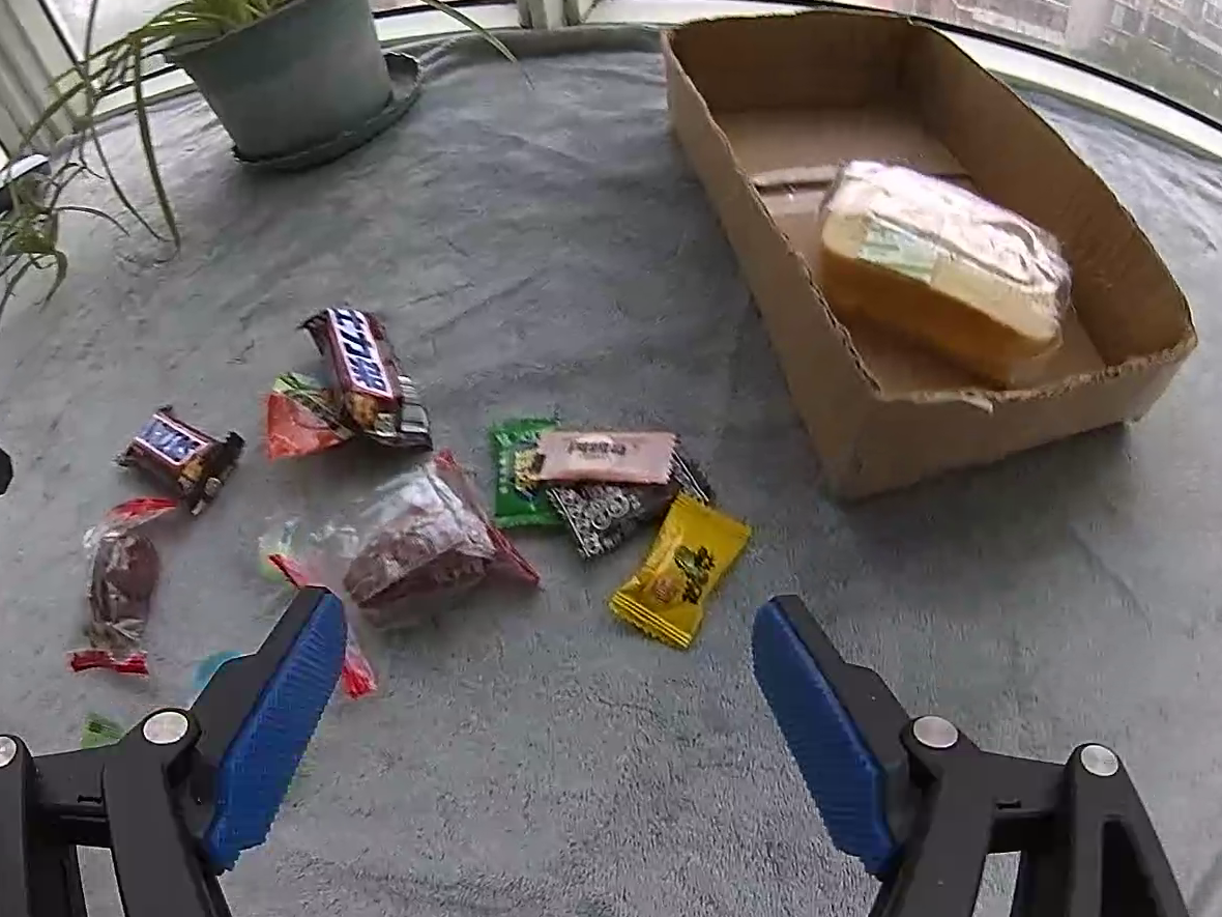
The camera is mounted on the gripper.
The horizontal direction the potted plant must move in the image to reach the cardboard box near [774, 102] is right.
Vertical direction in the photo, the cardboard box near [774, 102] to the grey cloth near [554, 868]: down.
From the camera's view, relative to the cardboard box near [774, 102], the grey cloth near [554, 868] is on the left.
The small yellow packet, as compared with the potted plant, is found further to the right in the image.
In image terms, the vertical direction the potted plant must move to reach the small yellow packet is down.
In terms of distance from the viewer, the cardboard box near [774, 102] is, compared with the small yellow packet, farther.
